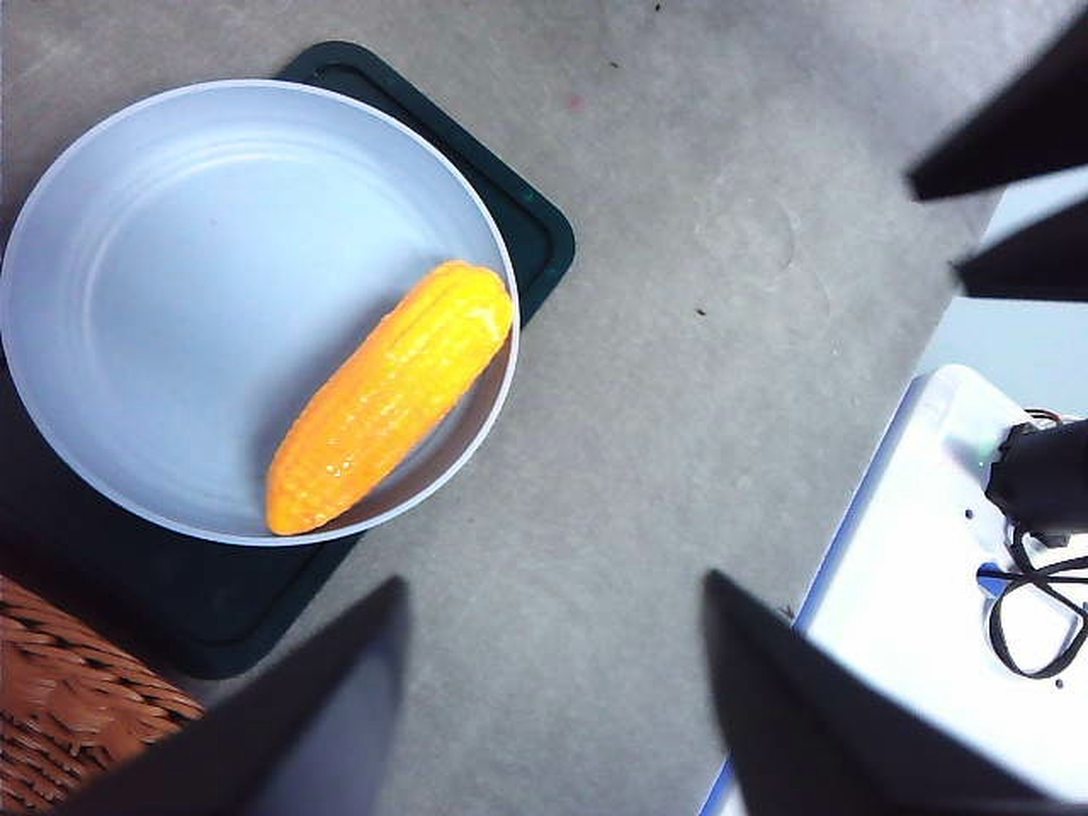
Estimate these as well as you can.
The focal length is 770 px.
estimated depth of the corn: 30 cm.
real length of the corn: 14 cm.
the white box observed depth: 43 cm.
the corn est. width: 4 cm.
